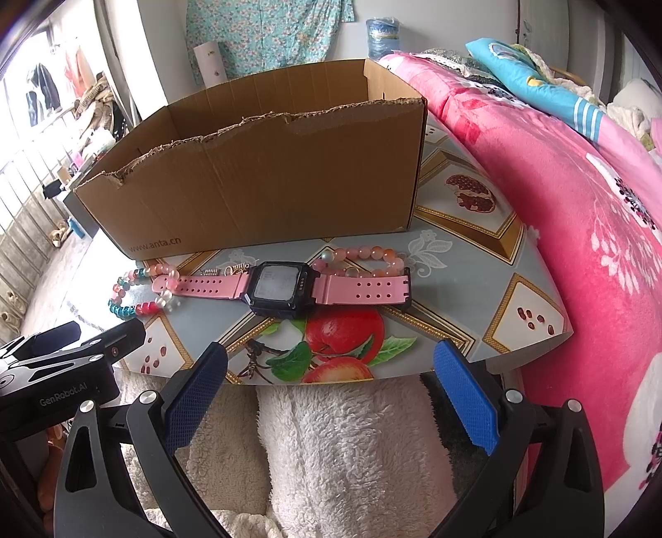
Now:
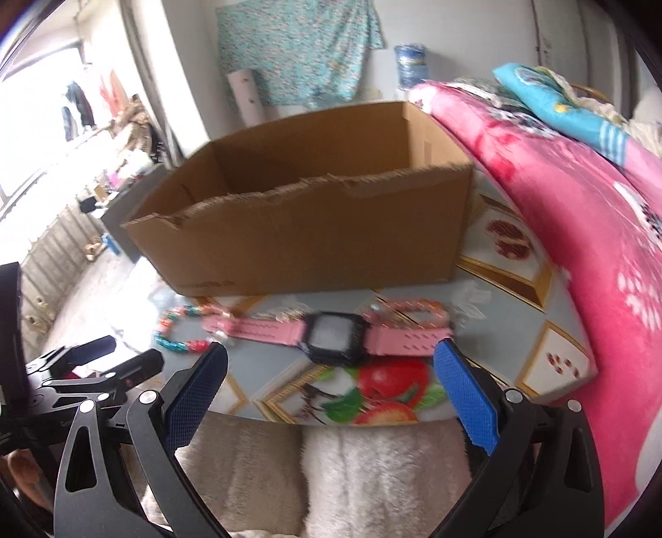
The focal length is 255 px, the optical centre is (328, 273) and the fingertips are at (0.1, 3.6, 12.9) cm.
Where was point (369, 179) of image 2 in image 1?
[311, 114]
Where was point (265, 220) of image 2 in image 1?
[206, 167]
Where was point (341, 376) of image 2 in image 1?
[287, 329]
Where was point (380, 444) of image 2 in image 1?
[334, 406]
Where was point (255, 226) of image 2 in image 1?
[196, 172]
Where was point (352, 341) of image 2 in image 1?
[297, 290]
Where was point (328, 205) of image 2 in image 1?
[268, 143]
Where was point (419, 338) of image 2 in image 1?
[373, 287]
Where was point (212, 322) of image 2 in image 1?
[160, 283]
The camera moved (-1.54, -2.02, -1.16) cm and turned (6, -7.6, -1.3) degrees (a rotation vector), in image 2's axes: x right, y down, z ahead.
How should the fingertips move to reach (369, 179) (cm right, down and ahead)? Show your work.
Match in image 1: (311, 114)
Lens distortion: too large to triangulate
Depth by eye ≈ 14.2 cm
Right of the camera ≈ 2.4 cm
Down from the camera ≈ -5.6 cm
From the fingertips = (right, down, depth) - fingertips = (2.4, -5.6, 14.2) - (0.1, 3.6, 12.9) = (2.3, -9.2, 1.3) cm
Is that point where the fingertips would close? no
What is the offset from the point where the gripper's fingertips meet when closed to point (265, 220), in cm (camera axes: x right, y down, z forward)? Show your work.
Match in image 1: (206, 167)
Lens distortion: too large to triangulate
Depth by eye ≈ 17.1 cm
Right of the camera ≈ -4.4 cm
Down from the camera ≈ -3.7 cm
From the fingertips = (right, down, depth) - fingertips = (-4.4, -3.7, 17.1) - (0.1, 3.6, 12.9) = (-4.5, -7.3, 4.2) cm
Is that point where the fingertips would close? no
